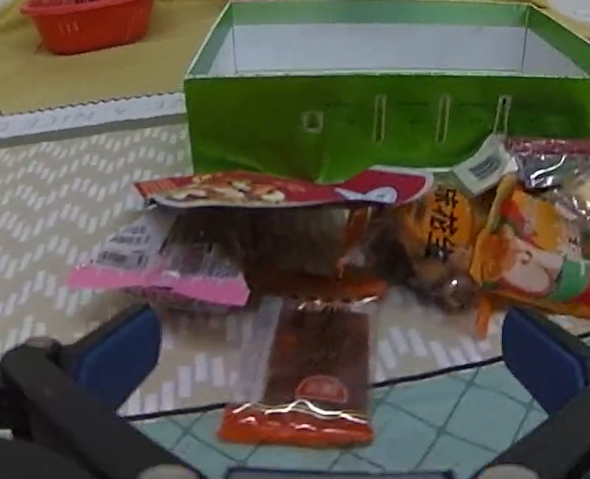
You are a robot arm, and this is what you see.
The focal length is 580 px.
the spot at pixel (532, 339) depth value ... 0.118 metres
depth of the spot at pixel (390, 450) ... 0.195 metres
the spot at pixel (469, 225) depth estimate ... 0.248 metres
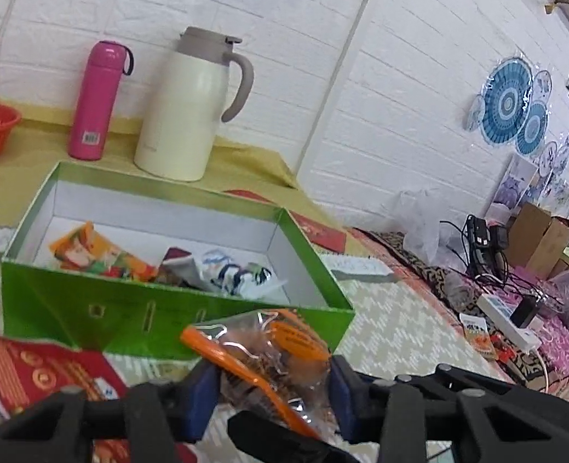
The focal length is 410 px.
the spot at pixel (388, 105) depth value ... 0.970 metres
depth of the spot at pixel (448, 310) ... 0.799 metres
the spot at pixel (142, 192) depth estimate ... 0.444 metres
